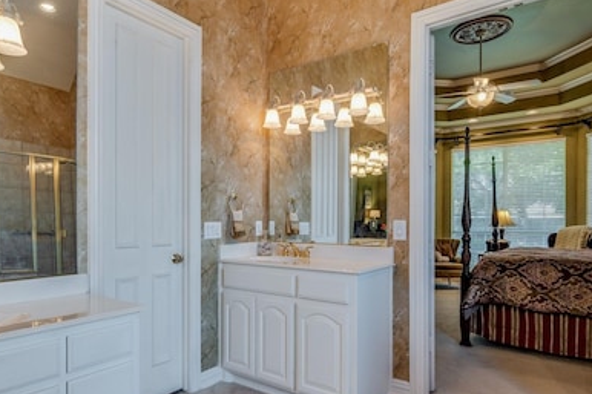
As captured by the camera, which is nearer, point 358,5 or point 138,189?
point 138,189

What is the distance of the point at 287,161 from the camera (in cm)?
316

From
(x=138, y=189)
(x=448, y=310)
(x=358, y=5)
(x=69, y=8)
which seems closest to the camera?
(x=69, y=8)

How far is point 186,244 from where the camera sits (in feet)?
8.54

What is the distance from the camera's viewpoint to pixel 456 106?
21.4 ft

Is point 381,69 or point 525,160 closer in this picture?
point 381,69

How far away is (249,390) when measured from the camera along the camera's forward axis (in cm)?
260

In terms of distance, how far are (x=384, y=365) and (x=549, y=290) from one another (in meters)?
1.83

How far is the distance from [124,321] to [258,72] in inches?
89.7

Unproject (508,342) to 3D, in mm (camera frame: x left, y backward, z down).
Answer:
(-1873, -3596, 1305)

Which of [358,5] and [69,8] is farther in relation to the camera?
[358,5]

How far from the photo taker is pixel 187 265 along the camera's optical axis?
259 cm

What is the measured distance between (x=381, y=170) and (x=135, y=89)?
1631 millimetres

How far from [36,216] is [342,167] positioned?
193cm

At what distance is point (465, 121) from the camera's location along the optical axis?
7.08 meters

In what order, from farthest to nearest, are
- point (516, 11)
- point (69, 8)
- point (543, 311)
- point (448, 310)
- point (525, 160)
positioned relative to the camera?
1. point (525, 160)
2. point (448, 310)
3. point (516, 11)
4. point (543, 311)
5. point (69, 8)

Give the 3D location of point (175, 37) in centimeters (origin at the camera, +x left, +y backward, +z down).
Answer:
(80, -265, -103)

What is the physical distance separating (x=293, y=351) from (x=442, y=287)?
17.5ft

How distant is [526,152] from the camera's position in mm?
6963

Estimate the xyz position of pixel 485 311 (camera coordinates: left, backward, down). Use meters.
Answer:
(-1.74, -3.75, 1.08)

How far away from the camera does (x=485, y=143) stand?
730 centimetres

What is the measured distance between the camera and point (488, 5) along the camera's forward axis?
2.42 meters

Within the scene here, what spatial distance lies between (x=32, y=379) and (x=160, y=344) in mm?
1194
